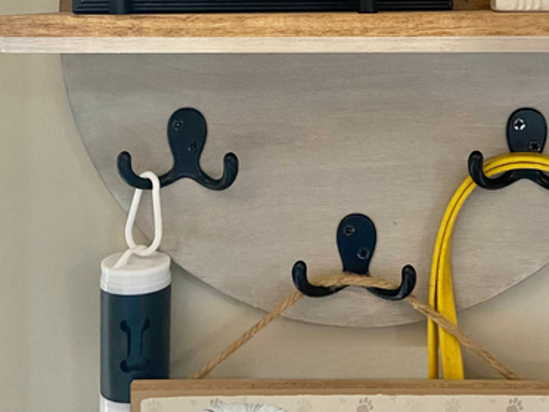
Prompt: What is the length of the rope loop at pixel <357, 282> at its widest or tallest, whichever is longer (cm)? A rough figure will do.
Response: 19 centimeters

Prompt: what depth is the rope loop at pixel <357, 282> at
Answer in cm. A rough figure will do.
Response: 64 centimeters

